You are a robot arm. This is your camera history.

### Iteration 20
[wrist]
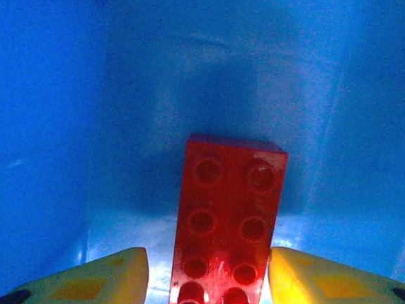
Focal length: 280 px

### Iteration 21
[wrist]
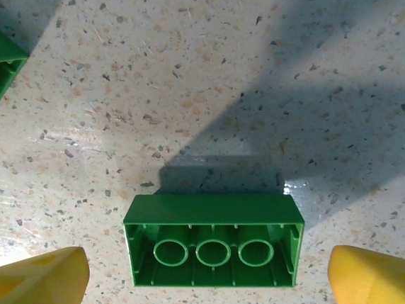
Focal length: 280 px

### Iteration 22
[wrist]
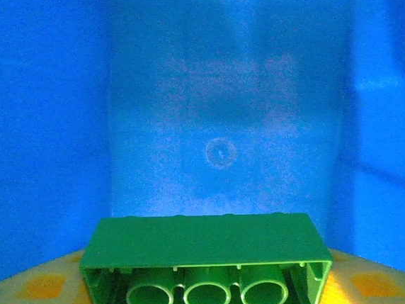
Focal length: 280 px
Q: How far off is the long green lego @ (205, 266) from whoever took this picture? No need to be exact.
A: The depth is 71 mm.
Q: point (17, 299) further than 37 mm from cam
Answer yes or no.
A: yes
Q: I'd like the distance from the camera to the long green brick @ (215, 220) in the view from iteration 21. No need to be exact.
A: About 100 mm from the camera.
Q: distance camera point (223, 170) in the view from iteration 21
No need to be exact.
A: Looks like 113 mm.
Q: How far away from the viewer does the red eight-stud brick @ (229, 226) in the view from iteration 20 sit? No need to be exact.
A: It's roughly 84 mm from the lens.
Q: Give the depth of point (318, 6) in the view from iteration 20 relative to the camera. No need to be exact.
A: About 91 mm from the camera.
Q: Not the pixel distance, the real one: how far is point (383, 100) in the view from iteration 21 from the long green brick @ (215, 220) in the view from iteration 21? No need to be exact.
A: I get 75 mm.
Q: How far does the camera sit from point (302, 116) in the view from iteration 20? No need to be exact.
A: About 99 mm from the camera.
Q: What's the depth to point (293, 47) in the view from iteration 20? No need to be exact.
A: 94 mm, roughly.
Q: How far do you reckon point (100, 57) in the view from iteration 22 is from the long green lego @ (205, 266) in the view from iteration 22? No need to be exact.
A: I'd say 121 mm.
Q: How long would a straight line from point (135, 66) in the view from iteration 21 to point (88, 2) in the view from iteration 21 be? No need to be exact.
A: 24 mm or so.
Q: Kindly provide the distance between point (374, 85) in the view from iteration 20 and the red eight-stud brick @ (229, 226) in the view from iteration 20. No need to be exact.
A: Estimated: 70 mm.
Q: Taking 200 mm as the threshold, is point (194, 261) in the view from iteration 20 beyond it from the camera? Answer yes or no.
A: no
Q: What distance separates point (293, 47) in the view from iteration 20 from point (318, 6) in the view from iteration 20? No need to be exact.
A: I'd say 15 mm.
